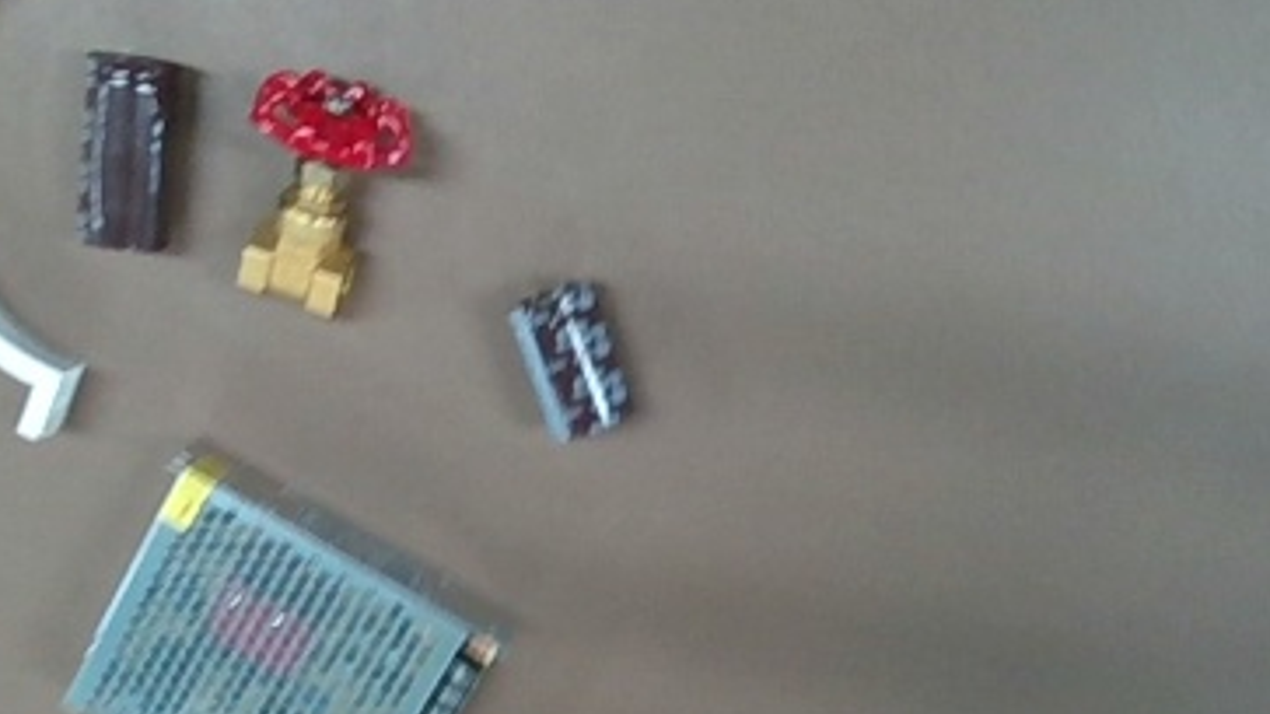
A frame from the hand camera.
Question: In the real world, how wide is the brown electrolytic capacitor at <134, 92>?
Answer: 2.8 centimetres

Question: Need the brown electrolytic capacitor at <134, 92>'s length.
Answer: 6.0 centimetres

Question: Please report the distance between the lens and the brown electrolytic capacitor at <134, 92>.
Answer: 43.1 centimetres

